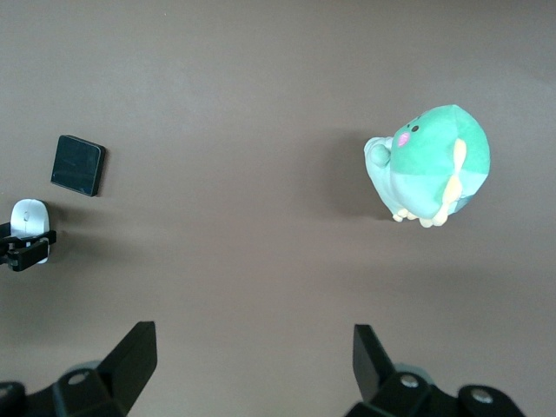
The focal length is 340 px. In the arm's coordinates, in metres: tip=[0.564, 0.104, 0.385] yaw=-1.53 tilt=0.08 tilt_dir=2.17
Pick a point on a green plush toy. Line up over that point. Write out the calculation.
Green plush toy: at (427, 169)
Going straight down, the gripper lands at: (287, 208)
Gap right in the image ≈ 0.155 m
Gap up in the image ≈ 0.070 m
Image right, in the arm's axes = (cos(yaw), sin(yaw)) = (cos(-1.53), sin(-1.53)) = (0.041, -0.999)
Image up, in the arm's axes = (-sin(yaw), cos(yaw)) = (0.999, 0.041)
Move = gap right × image right + gap up × image up = 0.155 × (0.041, -0.999) + 0.070 × (0.999, 0.041) = (0.076, -0.152) m
Target = tip + move = (0.564, 0.104) + (0.076, -0.152) = (0.640, -0.048) m
Distance to move = √(0.076² + (-0.152)²) = 0.170 m
Lined up before moving (within 0.02 m)? 0.170 ≥ 0.02, so no
